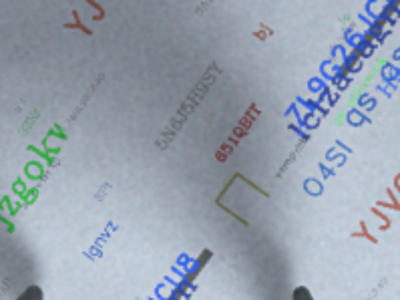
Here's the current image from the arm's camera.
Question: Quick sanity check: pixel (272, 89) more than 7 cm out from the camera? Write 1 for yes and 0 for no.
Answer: 1

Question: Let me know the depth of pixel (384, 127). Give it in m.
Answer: 0.13 m

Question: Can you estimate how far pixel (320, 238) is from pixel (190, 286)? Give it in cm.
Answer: 3 cm

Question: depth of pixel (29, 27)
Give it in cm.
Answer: 13 cm

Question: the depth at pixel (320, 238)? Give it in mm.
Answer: 129 mm

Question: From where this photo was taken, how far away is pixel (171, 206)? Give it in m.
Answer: 0.13 m

